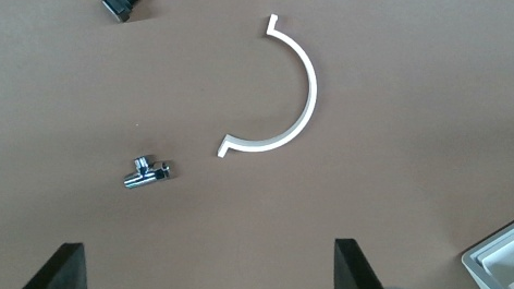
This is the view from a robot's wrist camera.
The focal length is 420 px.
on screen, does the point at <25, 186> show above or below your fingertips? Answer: The point at <25, 186> appears above the fingertips in the camera image.
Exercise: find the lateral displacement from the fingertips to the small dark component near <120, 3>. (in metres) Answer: Should be 0.131m to the left.
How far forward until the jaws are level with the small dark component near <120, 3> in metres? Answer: Approximately 0.351m.
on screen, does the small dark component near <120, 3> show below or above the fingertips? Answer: In the picture, the small dark component near <120, 3> is above the fingertips.
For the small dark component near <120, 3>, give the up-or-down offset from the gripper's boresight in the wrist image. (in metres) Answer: I'd say 0.136m up.
